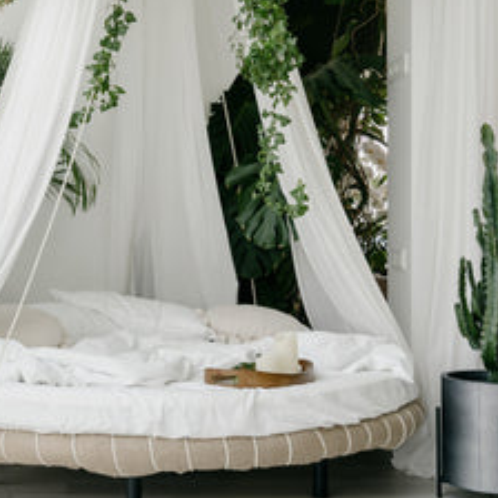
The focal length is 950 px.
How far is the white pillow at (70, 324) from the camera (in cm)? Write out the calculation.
Opposite edges: (34, 306), (111, 322)
True size ≈ 34.8 cm
Apparent size = sqrt((111 - 34)^2 + (322 - 306)^2) = 79 px
Distance = focal length * true size / apparent size = 950 * 34.8 / 79 = 418.5 cm
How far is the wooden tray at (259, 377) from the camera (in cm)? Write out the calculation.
Opposite edges: (204, 381), (313, 371)
True size ≈ 37.1 cm
Apparent size = sqrt((313 - 204)^2 + (381 - 371)^2) = 109 px
Distance = focal length * true size / apparent size = 950 * 37.1 / 109 = 323.3 cm
